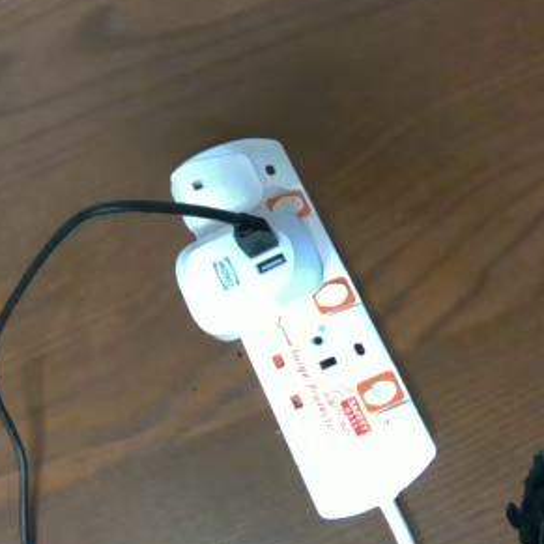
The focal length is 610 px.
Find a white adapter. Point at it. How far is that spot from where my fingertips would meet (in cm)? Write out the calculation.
Where the fingertips would meet: pixel (193, 528), depth ≈ 9.5 cm
White adapter: pixel (272, 298), depth ≈ 29.3 cm
Forward = object depth − fingertip depth = 29.3 − 9.5 = 19.8 cm
Right of the fingertips ≈ 3.8 cm
Down from the fingertips ≈ -3.8 cm
Distance = √(forward² + right² + down²) = √(19.8² + 3.8² + (-3.8)²) = 20.5 cm
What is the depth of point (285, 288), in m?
0.293
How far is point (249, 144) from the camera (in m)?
0.346
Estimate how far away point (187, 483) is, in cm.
33.8
